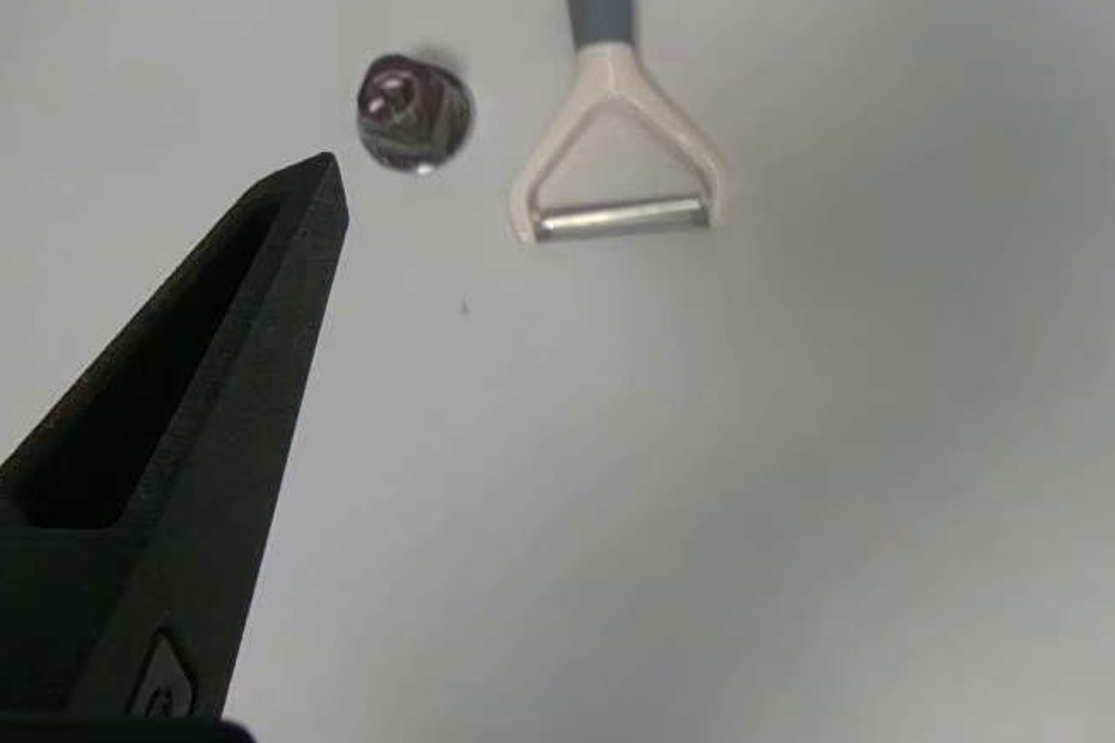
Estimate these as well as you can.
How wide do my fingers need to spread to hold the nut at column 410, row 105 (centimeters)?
4.0 cm
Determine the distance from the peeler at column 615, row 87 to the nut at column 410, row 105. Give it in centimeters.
7.1 cm
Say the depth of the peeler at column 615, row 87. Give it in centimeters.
38.8 cm
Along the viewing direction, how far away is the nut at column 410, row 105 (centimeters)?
36.7 cm
